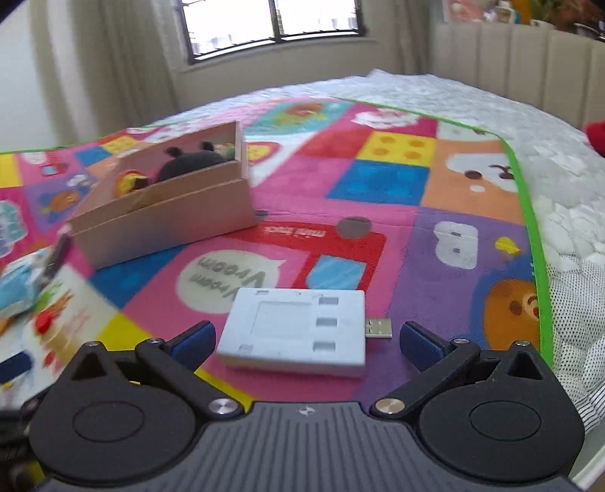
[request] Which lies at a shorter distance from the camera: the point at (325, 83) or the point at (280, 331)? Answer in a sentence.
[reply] The point at (280, 331) is closer.
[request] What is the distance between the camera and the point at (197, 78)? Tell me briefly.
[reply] 175 centimetres, roughly.
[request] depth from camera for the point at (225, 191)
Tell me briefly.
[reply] About 24 centimetres.
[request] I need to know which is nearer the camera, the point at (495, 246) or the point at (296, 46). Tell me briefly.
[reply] The point at (495, 246), I think.
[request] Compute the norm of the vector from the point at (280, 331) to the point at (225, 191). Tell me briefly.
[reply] 15 centimetres or so.
